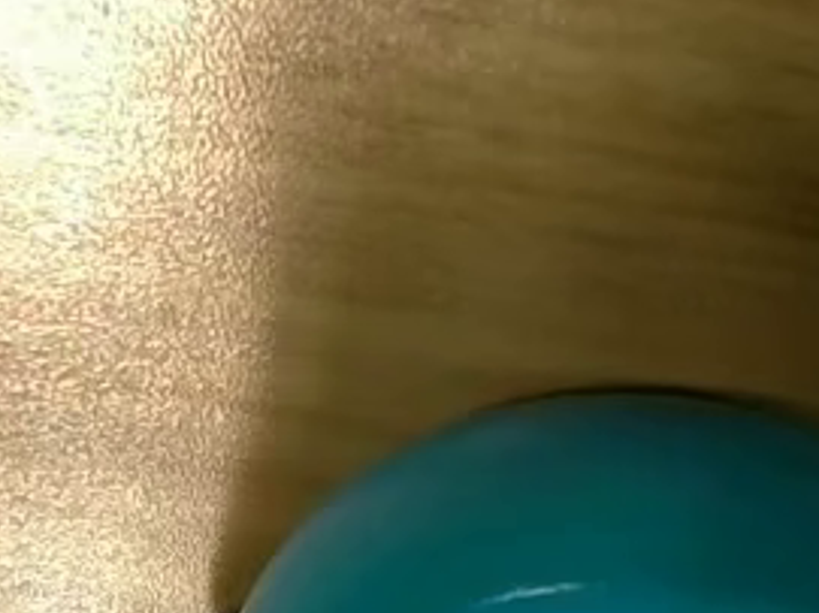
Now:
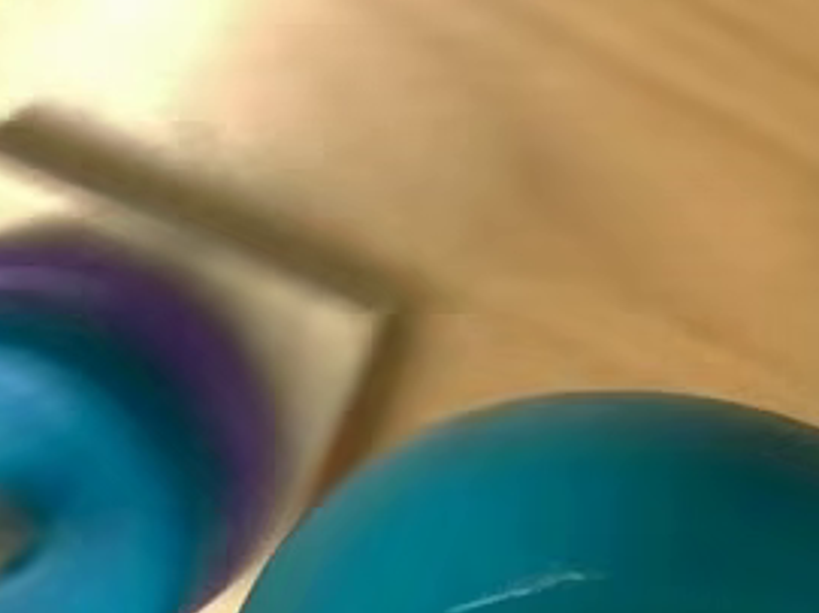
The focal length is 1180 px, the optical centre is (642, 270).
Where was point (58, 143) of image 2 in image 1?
out of view
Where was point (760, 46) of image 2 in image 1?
out of view
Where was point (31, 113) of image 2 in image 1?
out of view
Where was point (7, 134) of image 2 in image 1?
out of view
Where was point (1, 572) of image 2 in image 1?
out of view
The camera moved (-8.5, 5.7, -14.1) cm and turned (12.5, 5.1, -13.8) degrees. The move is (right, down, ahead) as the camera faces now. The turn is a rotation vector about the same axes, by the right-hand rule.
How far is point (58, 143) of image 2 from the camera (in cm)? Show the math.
Same point in image 1: out of view, so can't triangulate
Depth by eye ≈ 22.5 cm
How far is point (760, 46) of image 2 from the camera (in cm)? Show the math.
Same point in image 1: out of view, so can't triangulate
Depth by eye ≈ 21.9 cm
